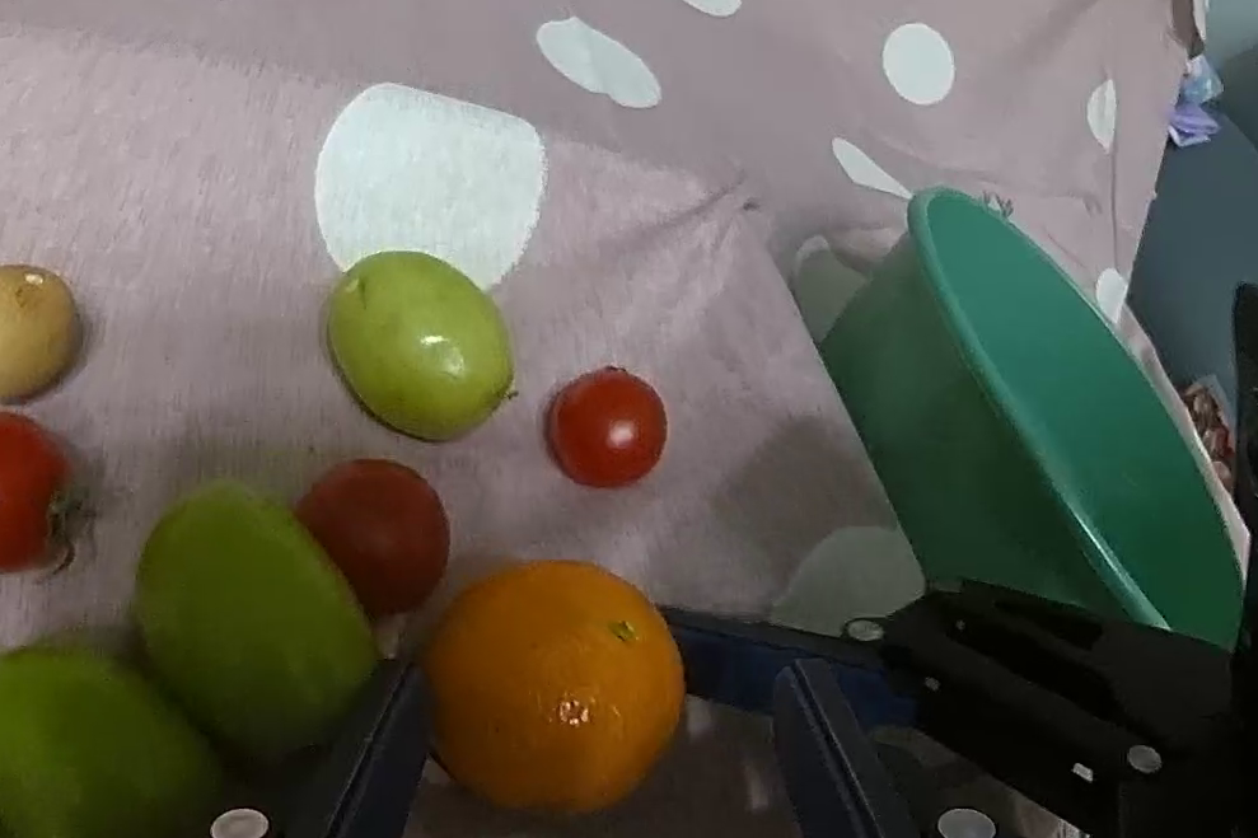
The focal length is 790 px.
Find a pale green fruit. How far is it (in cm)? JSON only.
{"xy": [421, 345], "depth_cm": 15.7}
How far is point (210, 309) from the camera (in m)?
0.160
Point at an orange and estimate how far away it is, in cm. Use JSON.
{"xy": [557, 686], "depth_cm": 11.6}
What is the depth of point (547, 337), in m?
0.208
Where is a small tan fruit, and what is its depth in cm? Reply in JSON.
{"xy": [14, 332], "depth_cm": 11.4}
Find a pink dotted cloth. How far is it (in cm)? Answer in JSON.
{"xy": [230, 139], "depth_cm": 16.7}
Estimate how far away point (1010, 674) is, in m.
0.128
